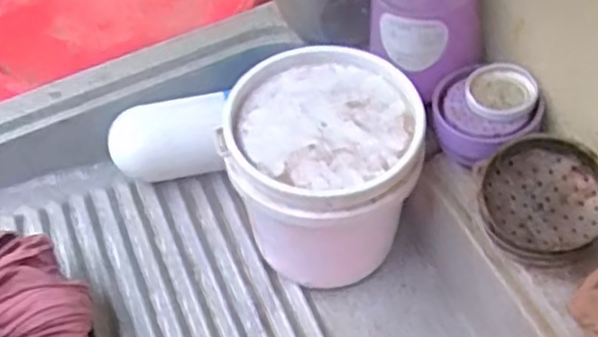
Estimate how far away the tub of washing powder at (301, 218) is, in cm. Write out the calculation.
Edge pixels: (321, 45), (321, 289)
Actual span ≈ 16.8 cm
Apparent span = 289 - 45 = 244 px
Focal length ≈ 700 px
Distance = focal length · actual span / apparent span = 700 · 16.8 / 244 = 48.2 cm
